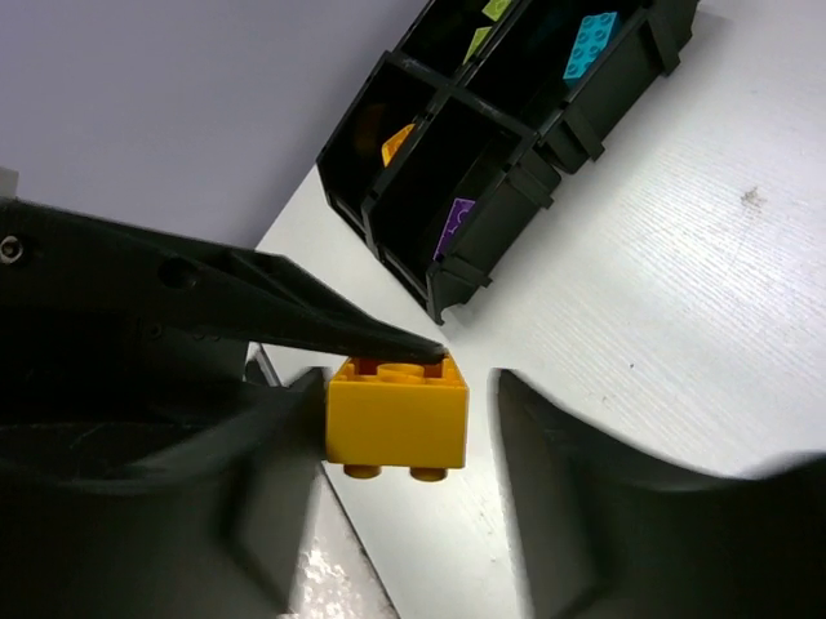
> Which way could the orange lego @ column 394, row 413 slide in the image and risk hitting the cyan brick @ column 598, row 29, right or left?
right
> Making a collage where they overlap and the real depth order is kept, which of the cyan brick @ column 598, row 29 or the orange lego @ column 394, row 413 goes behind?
the cyan brick
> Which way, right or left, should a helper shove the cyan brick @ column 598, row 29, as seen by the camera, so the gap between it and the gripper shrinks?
left
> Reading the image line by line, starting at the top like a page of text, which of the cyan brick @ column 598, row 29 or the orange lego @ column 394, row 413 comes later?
the orange lego
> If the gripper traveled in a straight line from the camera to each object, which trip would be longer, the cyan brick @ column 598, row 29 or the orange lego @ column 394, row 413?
the cyan brick
